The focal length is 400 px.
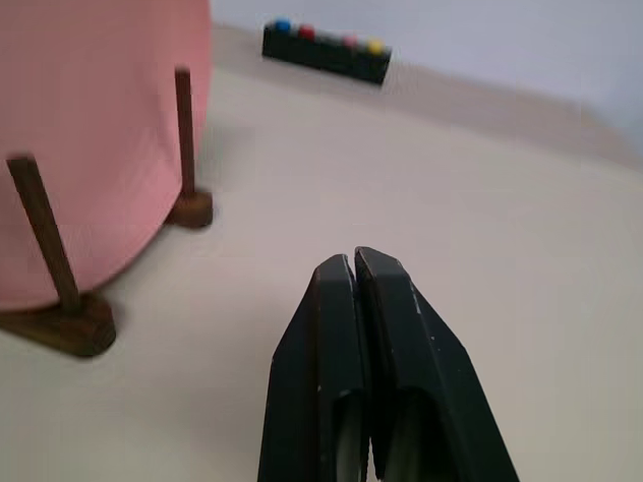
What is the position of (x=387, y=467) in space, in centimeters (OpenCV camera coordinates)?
(1.1, 3.8, 6.7)

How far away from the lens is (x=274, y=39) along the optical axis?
0.506m

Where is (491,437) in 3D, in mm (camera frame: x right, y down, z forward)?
(24, 28, 57)

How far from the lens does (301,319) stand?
7.1 centimetres

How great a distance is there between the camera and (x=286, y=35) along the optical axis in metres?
0.501

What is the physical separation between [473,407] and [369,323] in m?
0.022

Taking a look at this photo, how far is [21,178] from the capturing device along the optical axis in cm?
13.0

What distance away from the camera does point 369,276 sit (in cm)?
7.8

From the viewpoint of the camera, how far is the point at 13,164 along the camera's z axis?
127 mm

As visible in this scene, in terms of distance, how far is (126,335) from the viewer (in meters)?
0.196

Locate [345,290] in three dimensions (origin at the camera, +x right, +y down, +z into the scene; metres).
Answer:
(0.004, 0.009, 0.074)

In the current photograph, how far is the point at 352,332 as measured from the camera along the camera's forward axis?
0.215ft

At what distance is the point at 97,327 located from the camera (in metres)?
0.177
